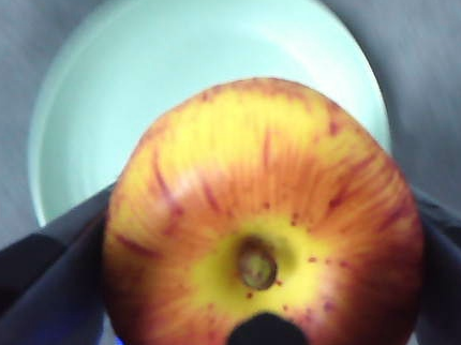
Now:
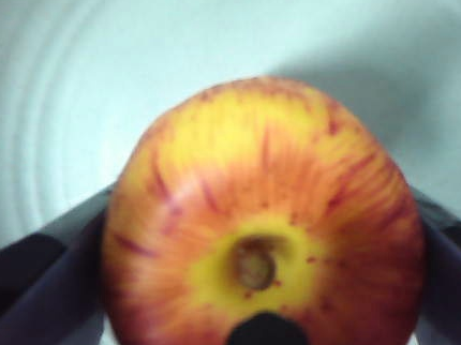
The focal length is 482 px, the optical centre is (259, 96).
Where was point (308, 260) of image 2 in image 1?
moved
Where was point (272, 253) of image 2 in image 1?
moved
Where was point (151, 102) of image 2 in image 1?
[148, 120]
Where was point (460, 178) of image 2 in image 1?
hidden
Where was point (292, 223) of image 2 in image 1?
moved
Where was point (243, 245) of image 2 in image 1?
moved
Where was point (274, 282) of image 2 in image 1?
moved
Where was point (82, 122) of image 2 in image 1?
[112, 134]
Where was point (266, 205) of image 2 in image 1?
moved
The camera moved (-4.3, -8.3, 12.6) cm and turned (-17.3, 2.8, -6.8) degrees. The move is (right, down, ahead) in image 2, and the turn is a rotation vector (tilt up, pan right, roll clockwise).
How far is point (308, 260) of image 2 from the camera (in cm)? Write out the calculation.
Match in image 1: it moved, so can't triangulate
Estimated depth ≈ 8.5 cm
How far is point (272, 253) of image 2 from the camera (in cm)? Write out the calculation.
Match in image 1: it moved, so can't triangulate
Estimated depth ≈ 8.6 cm
